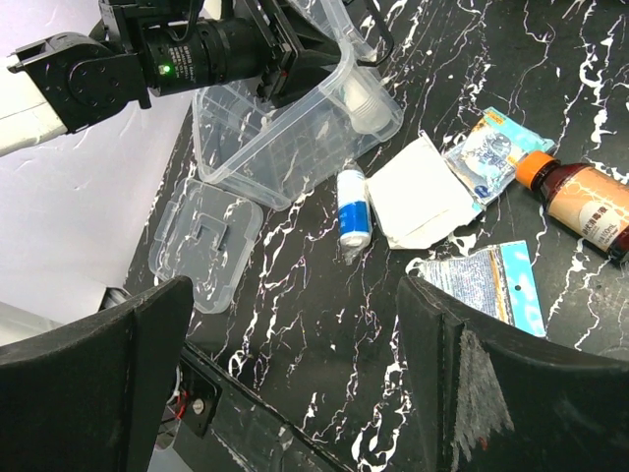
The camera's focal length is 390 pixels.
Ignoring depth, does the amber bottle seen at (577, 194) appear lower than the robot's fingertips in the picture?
no
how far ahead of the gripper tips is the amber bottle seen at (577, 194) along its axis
11 centimeters
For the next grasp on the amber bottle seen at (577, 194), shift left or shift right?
right
